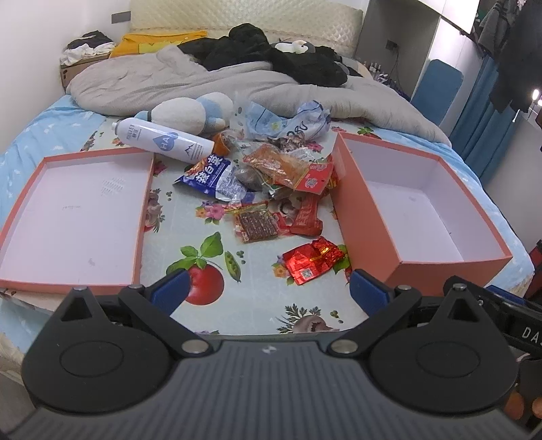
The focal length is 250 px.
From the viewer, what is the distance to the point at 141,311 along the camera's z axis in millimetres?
73

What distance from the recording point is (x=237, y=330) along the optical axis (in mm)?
300

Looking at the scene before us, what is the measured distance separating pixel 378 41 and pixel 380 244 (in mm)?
2182

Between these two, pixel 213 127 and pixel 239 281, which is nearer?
pixel 239 281

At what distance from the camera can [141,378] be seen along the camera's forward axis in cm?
4.3

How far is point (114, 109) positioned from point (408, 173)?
0.860 meters

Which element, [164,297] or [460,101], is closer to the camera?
[164,297]

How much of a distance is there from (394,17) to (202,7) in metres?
1.585

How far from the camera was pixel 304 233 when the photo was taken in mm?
433

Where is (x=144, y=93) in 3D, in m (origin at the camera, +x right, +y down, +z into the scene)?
(-0.380, -0.357, 0.632)

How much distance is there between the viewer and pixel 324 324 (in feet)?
1.047

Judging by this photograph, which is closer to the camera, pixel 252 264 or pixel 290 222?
pixel 252 264

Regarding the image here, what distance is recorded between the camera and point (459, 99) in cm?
170.2

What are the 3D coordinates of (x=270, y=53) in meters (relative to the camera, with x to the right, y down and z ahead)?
(-0.001, -0.629, 0.863)

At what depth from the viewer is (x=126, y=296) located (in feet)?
0.266

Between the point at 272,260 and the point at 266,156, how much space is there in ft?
0.704

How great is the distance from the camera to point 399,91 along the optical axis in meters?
1.743
